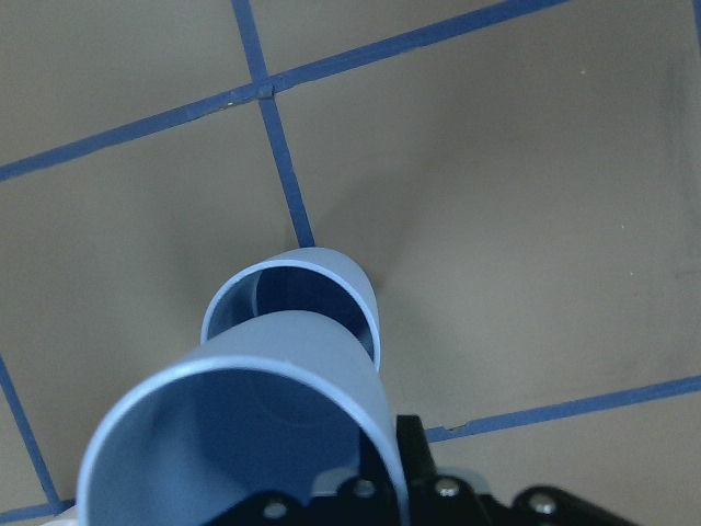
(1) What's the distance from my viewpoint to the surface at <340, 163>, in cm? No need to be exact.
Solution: Roughly 30 centimetres from the viewpoint.
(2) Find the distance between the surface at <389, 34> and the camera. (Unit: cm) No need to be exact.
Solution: Roughly 29 centimetres.
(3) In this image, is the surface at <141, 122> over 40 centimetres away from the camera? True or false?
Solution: false
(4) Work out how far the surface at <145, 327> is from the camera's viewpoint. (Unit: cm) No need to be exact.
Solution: Its depth is about 34 centimetres.
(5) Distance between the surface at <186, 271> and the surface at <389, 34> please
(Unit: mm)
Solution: It comes to 190 millimetres.
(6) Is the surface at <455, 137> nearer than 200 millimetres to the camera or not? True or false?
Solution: false
